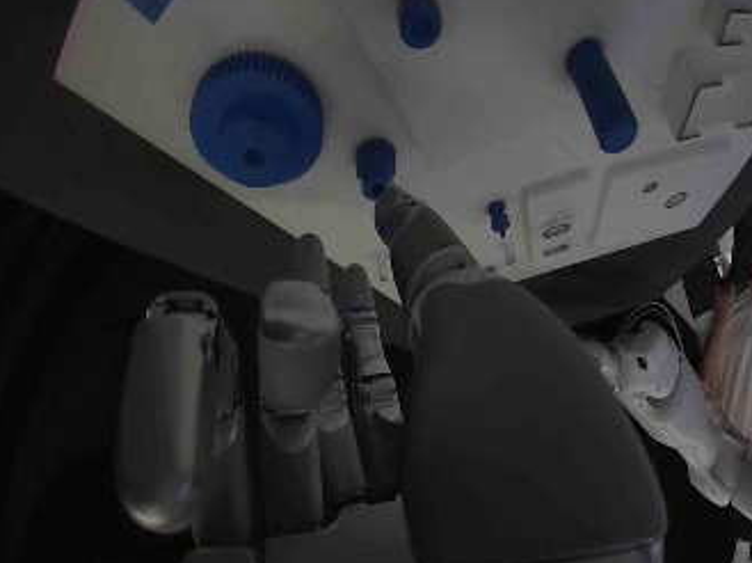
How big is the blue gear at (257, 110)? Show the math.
Actual size ≈ 5.1 cm
Endpoints: (257, 51), (257, 186)
Size in the image = 186 - 51 = 135 px
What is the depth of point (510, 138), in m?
0.15
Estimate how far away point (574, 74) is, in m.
0.10
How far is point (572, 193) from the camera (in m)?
0.20
